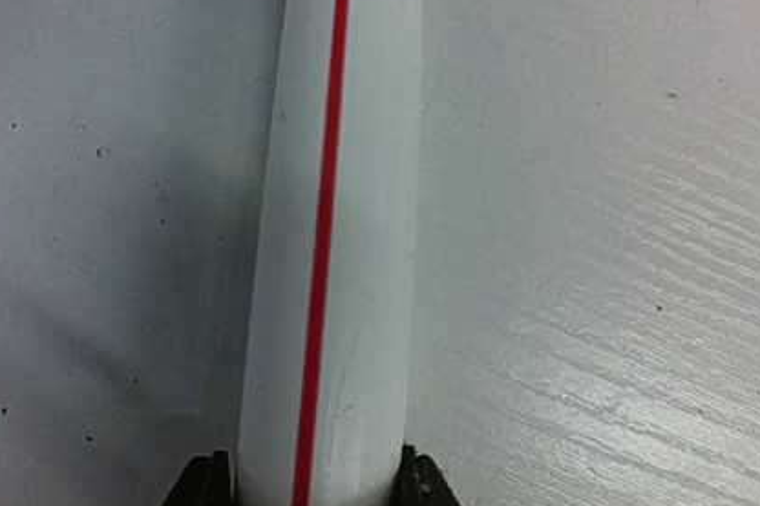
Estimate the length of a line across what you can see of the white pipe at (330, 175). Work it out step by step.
Real span ≈ 2.5 cm
Edge pixels: (268, 169), (413, 183)
Span in pixels = √((413 - 268)² + (183 - 169)²) = 146 px
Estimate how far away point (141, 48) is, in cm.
12.9
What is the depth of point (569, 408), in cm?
9.3
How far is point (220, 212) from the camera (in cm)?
11.4
